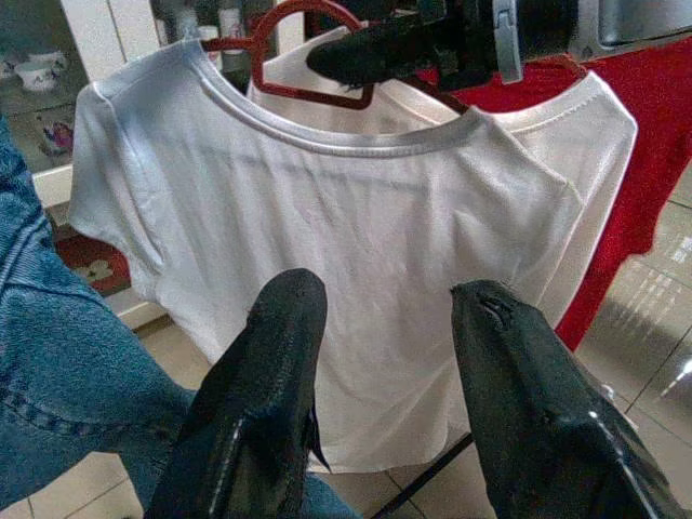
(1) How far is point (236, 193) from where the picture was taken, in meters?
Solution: Roughly 0.353 m from the viewpoint.
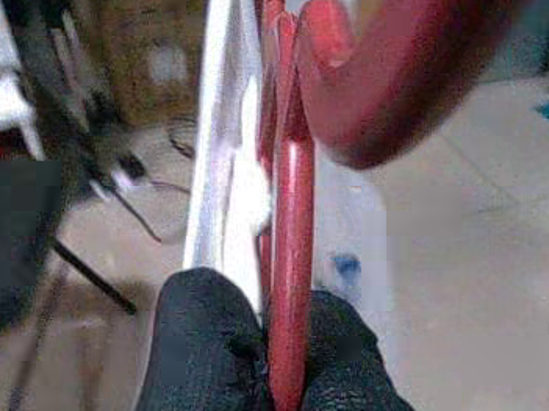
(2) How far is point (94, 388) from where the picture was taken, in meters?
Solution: Roughly 1.070 m from the viewpoint.
